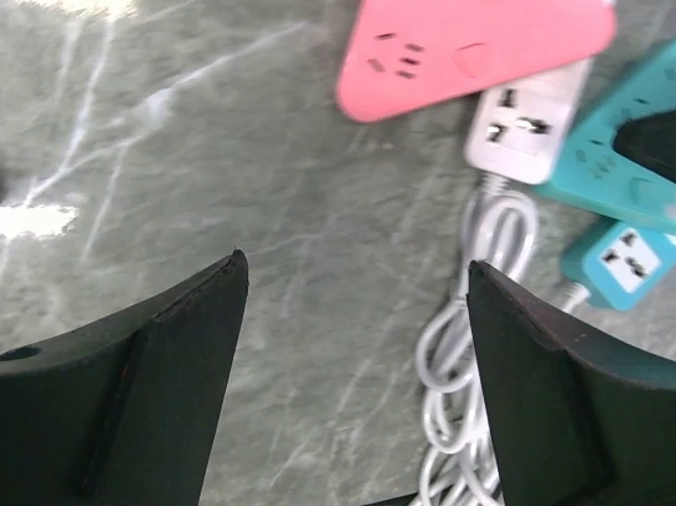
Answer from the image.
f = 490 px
(1) Suppose a fan blew on the plug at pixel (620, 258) from the side that faces the centre of the picture. Which way would it get pushed, left or right?
Solution: right
(2) If the image were mistakenly rotated 180 degrees, which side of centre would the plug land on, left or right?
Solution: left
(3) To get farther from the white socket strip, which way should the gripper slide sideways in the camera's view, right or left?
Solution: left
